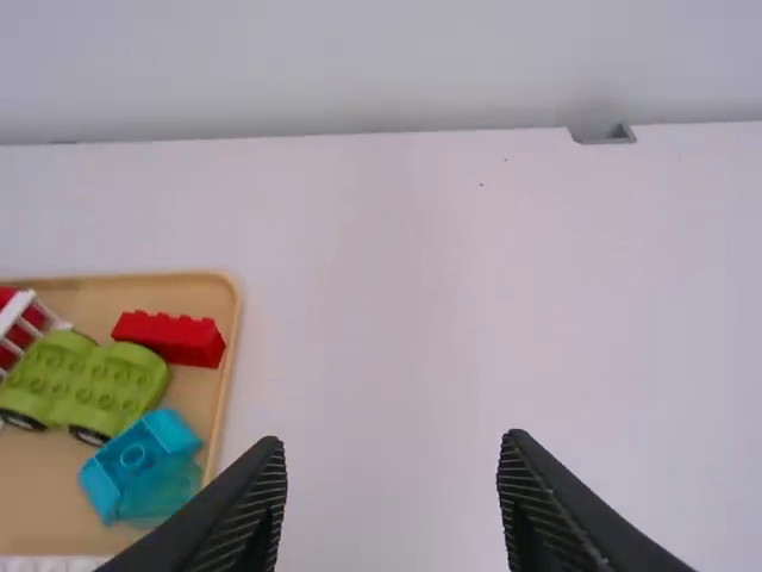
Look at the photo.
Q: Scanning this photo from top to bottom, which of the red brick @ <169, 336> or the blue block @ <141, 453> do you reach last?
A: the blue block
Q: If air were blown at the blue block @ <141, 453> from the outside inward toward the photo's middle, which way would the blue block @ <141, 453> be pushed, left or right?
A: right
